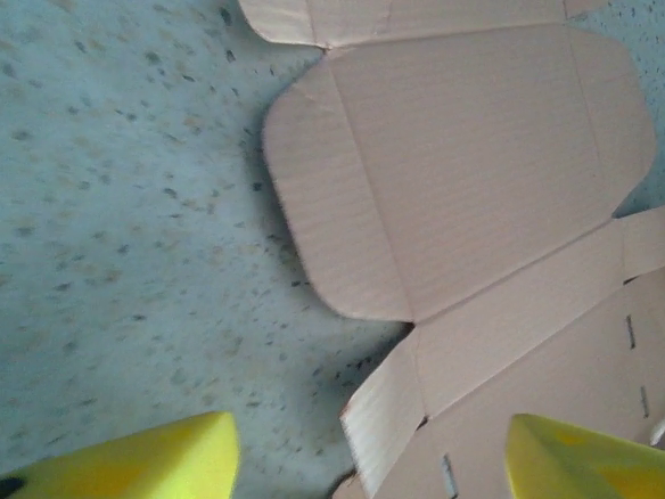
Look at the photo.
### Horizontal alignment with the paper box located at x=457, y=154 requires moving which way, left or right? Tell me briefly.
Right, judging by the image.

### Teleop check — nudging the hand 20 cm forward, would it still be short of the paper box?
no

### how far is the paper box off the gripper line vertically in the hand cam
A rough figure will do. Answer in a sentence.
Offset is 3 cm up.

